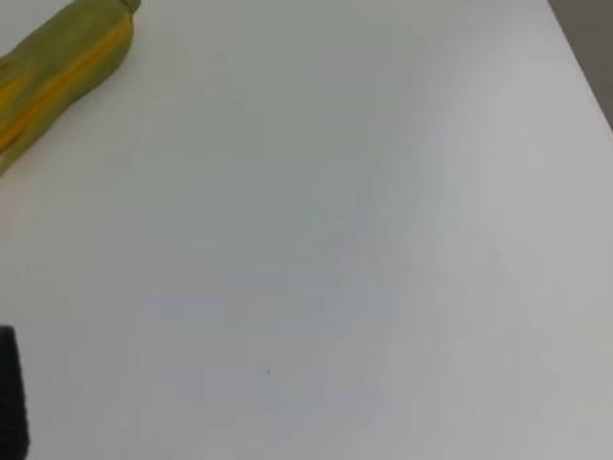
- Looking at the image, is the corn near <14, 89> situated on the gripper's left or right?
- Left.
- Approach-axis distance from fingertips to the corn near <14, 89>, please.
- 372 millimeters.
